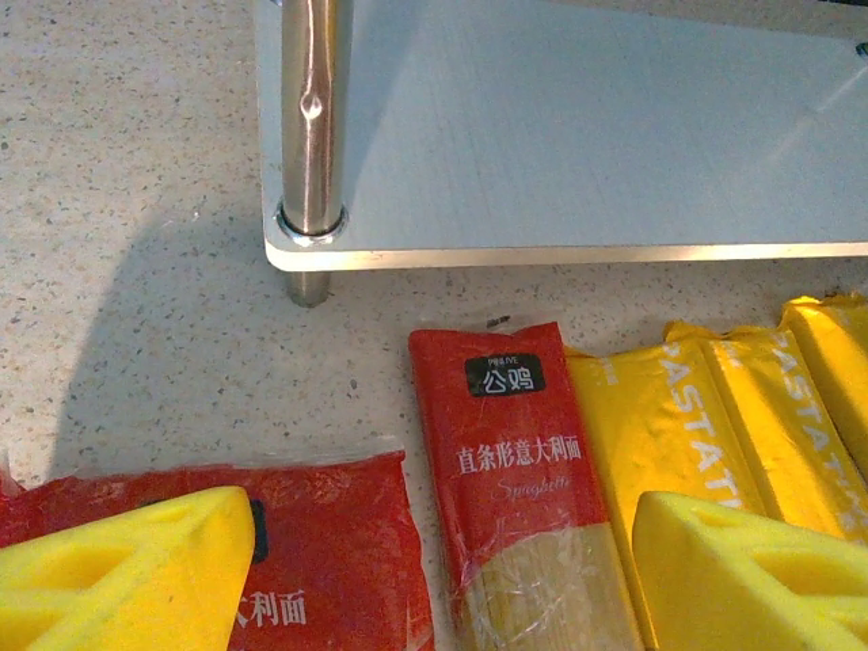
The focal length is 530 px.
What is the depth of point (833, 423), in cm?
30.1
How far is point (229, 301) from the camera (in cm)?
27.6
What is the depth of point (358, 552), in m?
0.21
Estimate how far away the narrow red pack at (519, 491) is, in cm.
25.4
